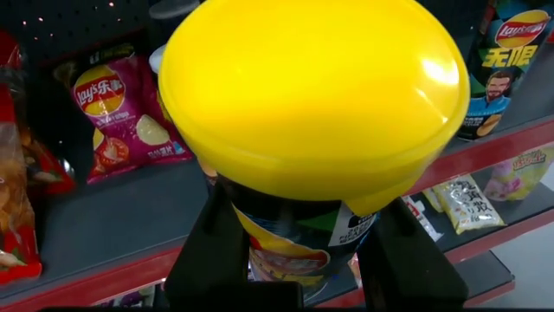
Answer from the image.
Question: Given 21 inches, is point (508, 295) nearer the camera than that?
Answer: No.

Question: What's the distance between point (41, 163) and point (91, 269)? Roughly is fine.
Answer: Approx. 9 inches.

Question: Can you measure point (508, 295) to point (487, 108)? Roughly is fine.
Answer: Approx. 41 inches.

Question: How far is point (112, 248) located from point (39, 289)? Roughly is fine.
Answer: Approx. 3 inches.

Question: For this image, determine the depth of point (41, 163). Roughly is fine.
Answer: Approx. 17 inches.

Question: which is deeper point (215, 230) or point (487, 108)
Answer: Point (487, 108).

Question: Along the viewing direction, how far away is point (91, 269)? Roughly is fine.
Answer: Approx. 13 inches.

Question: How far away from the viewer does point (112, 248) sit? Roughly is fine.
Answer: Approx. 14 inches.

